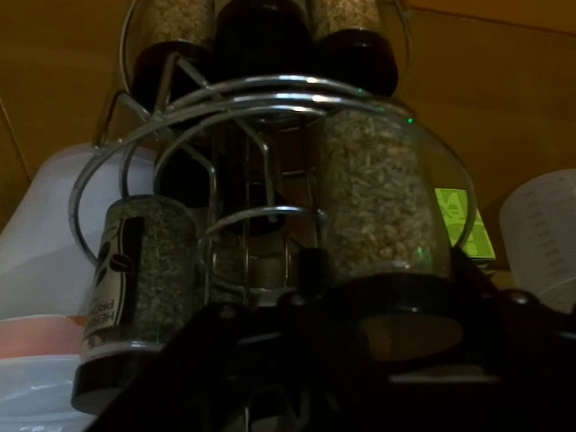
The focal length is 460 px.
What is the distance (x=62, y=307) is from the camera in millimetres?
274

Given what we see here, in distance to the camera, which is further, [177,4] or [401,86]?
[401,86]

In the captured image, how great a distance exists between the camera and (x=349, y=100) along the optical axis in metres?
0.167

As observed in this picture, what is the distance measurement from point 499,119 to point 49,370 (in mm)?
360

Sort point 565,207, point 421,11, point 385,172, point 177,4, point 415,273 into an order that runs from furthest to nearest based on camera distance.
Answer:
point 565,207 → point 421,11 → point 177,4 → point 385,172 → point 415,273

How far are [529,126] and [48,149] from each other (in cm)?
38.9

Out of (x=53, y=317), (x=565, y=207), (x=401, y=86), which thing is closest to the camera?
(x=53, y=317)

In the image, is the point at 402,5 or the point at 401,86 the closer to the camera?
the point at 402,5

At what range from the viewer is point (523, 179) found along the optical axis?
1.405 ft

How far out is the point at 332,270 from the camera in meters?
0.140

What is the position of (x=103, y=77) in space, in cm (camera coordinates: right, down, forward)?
(-12.7, -9.6, 32.1)

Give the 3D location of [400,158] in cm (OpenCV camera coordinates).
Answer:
(3.8, -1.9, 15.6)

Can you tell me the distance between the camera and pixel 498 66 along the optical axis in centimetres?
33.4

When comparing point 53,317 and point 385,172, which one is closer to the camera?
point 385,172

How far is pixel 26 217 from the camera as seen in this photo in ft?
1.057

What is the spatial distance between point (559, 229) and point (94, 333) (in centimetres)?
36.7

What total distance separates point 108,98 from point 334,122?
0.720 feet

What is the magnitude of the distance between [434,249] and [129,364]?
10.7 cm

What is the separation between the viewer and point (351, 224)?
0.143 metres

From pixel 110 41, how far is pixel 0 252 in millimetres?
156

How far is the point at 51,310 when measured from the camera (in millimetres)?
272

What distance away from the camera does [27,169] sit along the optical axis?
1.259ft

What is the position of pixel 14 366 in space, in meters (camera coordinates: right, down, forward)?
(-0.141, 0.078, 0.242)
